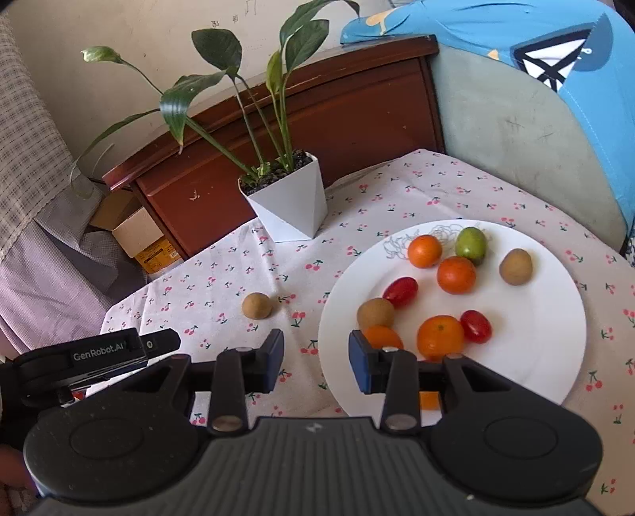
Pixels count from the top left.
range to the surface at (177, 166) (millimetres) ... 344
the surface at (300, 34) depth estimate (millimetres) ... 273
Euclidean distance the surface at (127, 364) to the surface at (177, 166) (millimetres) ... 281
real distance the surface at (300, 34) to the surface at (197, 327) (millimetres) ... 364
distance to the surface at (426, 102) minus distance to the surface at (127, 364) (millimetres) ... 233
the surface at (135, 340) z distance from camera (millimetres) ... 158
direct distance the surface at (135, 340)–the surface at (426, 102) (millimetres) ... 470
